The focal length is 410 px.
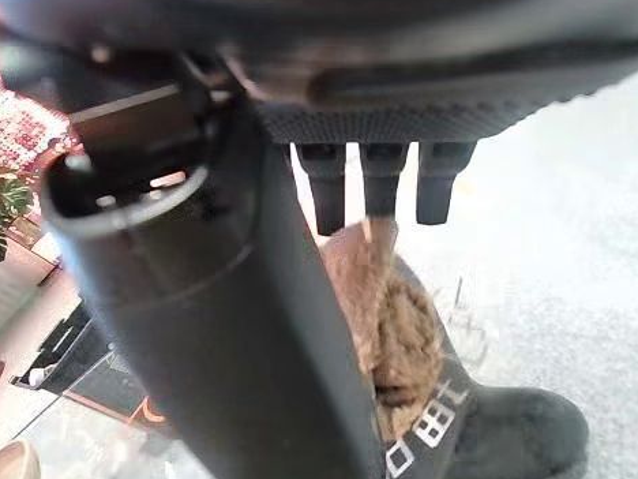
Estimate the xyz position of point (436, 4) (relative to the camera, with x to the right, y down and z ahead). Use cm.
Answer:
(1.3, -2.7, 4.7)

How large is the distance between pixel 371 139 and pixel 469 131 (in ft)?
0.060

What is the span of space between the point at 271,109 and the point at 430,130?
0.029 metres

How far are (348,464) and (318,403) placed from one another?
0.069 feet

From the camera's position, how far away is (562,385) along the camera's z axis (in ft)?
1.485

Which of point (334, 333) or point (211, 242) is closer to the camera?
point (211, 242)

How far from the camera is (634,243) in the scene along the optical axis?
517mm

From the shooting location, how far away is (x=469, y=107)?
6.5 cm

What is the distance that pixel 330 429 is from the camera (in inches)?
3.15

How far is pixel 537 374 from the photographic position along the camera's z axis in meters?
0.479

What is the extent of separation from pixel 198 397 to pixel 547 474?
0.458m

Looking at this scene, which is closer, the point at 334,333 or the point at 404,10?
the point at 404,10

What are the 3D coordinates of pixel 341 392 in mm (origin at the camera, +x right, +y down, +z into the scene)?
(4, 30, 81)

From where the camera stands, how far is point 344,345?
84 millimetres

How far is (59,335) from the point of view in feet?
2.957

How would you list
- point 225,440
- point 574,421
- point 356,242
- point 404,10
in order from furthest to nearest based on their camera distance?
point 574,421, point 356,242, point 225,440, point 404,10

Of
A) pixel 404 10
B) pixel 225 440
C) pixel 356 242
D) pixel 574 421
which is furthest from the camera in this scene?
pixel 574 421

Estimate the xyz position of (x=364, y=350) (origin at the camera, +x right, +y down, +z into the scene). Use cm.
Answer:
(1.4, 3.5, 12.8)

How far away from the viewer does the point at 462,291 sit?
2.172 ft

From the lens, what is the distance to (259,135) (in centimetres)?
6.5

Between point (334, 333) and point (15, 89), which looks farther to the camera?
point (334, 333)
